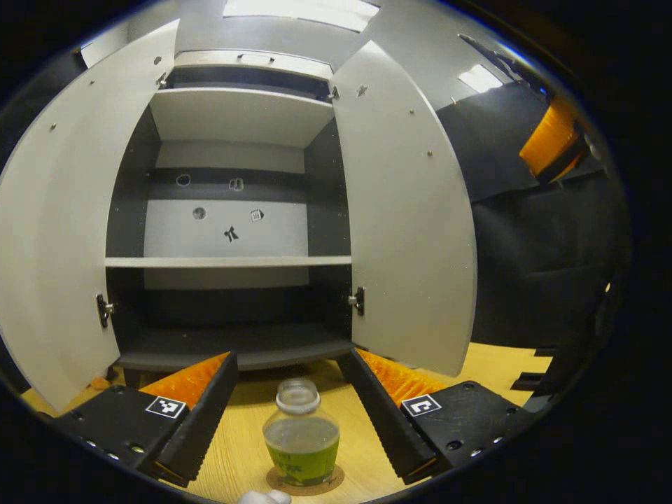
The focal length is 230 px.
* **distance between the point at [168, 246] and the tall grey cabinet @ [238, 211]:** 23.6 centimetres
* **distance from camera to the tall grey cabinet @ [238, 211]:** 60.7 centimetres
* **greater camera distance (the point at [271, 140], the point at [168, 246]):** the point at [271, 140]
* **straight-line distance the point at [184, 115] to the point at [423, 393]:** 71.4 centimetres
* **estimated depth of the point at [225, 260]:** 32.5 centimetres
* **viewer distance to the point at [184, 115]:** 38.6 centimetres
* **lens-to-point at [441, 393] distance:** 7.5 centimetres
